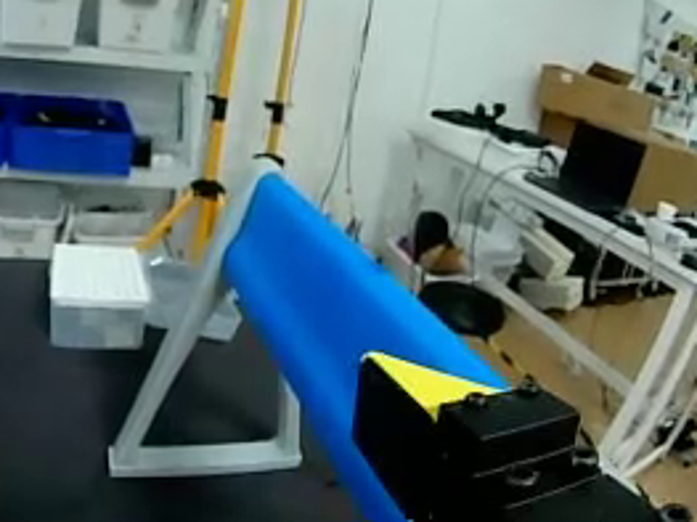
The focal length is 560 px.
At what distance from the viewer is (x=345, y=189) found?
2814 millimetres

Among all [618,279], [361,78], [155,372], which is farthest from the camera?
[618,279]

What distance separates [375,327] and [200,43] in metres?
2.124

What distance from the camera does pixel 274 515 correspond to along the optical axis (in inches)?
16.69

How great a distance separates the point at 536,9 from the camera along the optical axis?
9.764 feet

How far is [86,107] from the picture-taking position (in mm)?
1969

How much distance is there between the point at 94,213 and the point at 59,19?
0.816 metres

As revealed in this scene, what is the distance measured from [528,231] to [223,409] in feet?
8.879

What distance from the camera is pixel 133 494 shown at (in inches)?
15.75

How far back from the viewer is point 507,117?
316.6 centimetres

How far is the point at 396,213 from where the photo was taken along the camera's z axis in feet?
10.049

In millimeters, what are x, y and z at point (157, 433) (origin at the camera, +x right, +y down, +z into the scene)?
(-161, 161, 471)

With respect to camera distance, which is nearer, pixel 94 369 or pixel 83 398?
pixel 83 398

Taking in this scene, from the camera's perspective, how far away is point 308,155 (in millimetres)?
2636

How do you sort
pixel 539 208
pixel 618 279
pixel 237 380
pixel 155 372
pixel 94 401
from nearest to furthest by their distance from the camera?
pixel 155 372
pixel 94 401
pixel 237 380
pixel 539 208
pixel 618 279

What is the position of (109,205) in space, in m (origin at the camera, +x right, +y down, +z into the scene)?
(-0.978, -0.221, 2.148)

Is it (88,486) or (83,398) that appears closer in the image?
(88,486)

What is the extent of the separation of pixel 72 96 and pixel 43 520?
2.121m

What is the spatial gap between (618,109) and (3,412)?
3530 mm

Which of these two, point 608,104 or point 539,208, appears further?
point 608,104

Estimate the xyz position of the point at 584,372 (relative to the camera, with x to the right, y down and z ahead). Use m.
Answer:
(1.106, 0.527, 2.373)

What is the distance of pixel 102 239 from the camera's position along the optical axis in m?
1.947

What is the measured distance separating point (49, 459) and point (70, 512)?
0.199 feet
